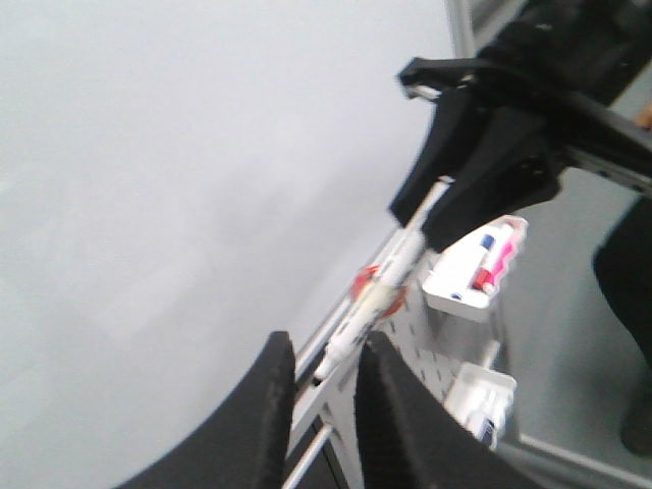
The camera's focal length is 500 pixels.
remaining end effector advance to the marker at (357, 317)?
That'd be 11.7 centimetres.
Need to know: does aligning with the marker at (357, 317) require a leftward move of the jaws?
No
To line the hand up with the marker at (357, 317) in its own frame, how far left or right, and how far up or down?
Shift 1.7 centimetres to the right and 5.7 centimetres down.
